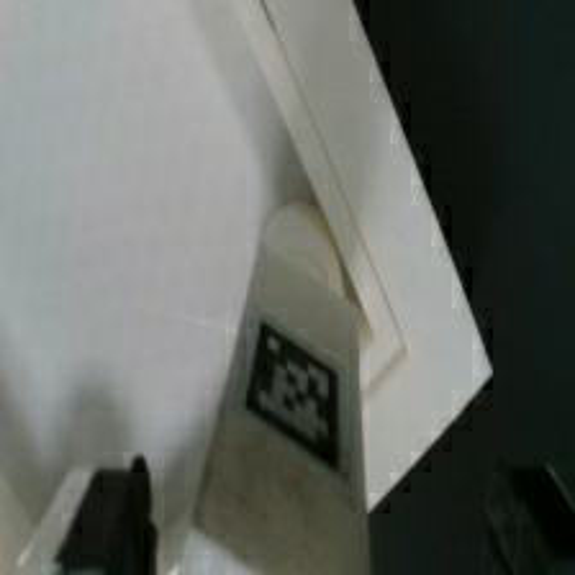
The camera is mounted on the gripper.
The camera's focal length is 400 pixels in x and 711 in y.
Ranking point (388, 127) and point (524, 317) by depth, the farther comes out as point (524, 317).
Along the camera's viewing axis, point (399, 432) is 13.8 cm out.
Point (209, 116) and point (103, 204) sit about 4.5 cm from each other.
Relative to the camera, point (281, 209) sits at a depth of 15.1 cm.
